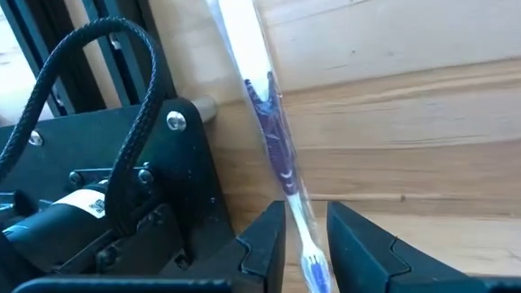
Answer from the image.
> how far left or right do the fingers have to go to be in line with the toothbrush
Give it in inches.
1.0 to the left
> With 3 in more along my pointing direction, would I still be short of the toothbrush?
No
